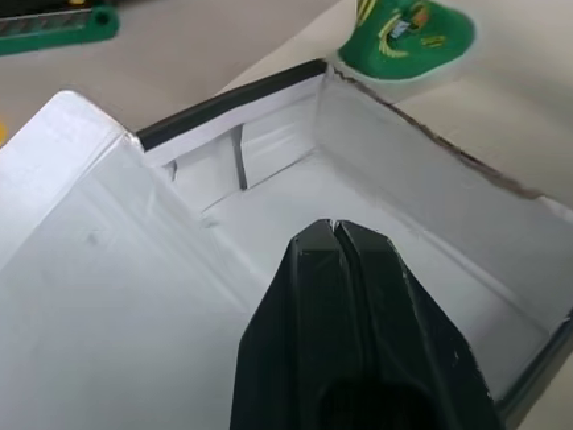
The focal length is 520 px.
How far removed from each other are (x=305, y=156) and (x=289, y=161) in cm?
1.2

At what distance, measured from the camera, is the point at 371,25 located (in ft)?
1.176

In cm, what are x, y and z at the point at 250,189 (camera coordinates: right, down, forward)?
(-2.0, -1.4, 28.4)

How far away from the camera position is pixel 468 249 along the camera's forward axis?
260 mm

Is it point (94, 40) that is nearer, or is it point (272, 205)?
point (272, 205)

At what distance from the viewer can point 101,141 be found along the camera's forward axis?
0.681 feet

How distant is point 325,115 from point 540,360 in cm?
17.2

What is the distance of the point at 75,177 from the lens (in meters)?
0.207

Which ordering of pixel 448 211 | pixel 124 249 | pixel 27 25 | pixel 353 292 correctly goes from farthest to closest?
pixel 27 25
pixel 448 211
pixel 124 249
pixel 353 292

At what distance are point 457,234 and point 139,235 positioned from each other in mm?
155

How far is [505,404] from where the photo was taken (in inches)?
6.28

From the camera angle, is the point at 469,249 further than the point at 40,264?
Yes

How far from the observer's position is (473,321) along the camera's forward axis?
0.245 metres

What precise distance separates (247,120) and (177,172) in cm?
4.5

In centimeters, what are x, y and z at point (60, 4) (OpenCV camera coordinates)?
(-16.0, -14.9, 36.6)

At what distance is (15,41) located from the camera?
13.72 inches

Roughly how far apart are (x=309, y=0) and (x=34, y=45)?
0.236 metres

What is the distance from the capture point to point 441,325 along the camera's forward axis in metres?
0.069

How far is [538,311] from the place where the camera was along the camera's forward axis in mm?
244

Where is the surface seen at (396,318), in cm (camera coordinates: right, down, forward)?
(1.4, 1.3, 6.7)

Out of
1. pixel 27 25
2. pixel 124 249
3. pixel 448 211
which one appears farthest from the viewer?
pixel 27 25

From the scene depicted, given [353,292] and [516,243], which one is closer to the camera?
[353,292]

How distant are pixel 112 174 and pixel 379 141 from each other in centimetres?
13.6
